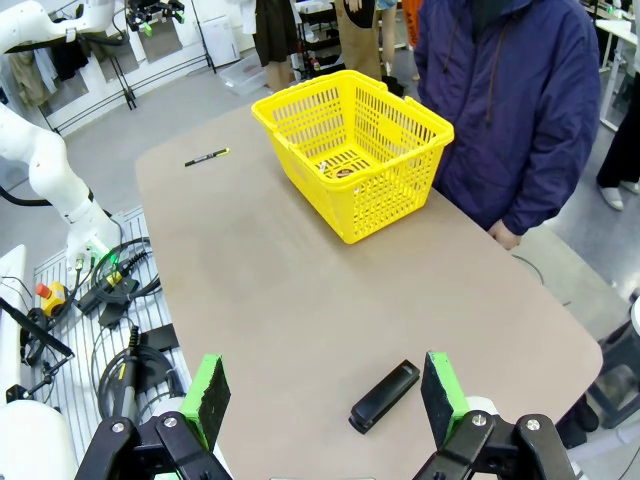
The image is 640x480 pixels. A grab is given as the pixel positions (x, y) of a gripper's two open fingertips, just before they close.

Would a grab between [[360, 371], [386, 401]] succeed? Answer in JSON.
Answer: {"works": false, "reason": "finger_hits_object"}

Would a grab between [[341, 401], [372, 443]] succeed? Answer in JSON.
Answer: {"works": false, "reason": "off_balance"}

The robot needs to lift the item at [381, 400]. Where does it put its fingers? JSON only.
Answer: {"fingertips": [[370, 385], [399, 411]]}

